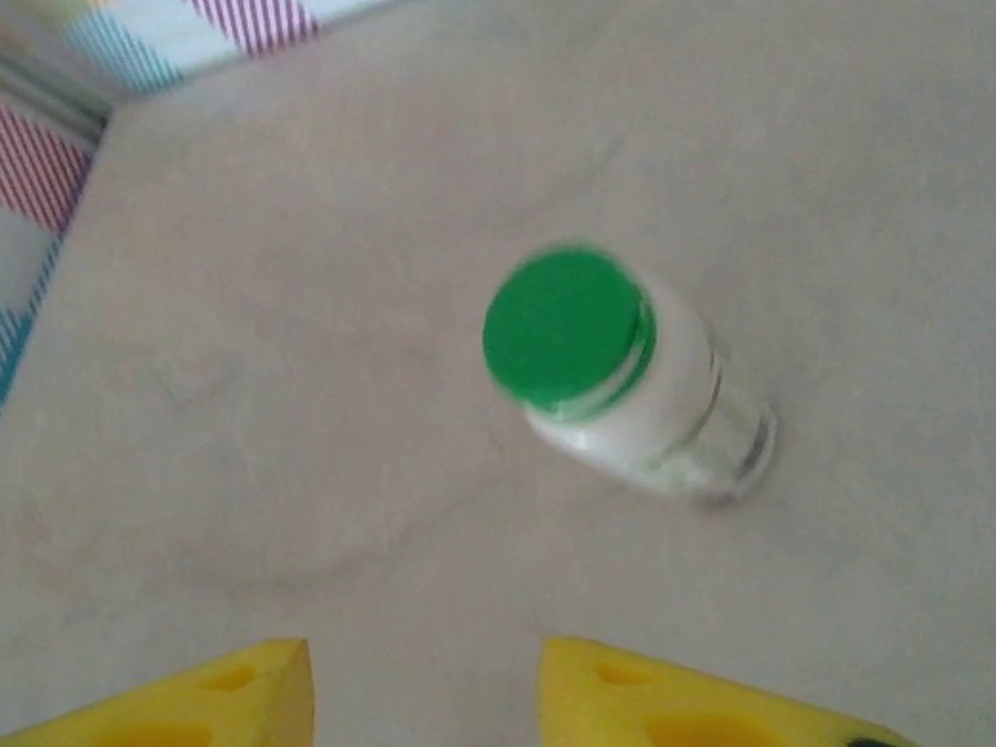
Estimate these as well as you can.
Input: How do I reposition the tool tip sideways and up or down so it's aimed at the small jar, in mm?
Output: Right by 43 mm; up by 4 mm.
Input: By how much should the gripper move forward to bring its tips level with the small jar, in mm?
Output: Around 83 mm.
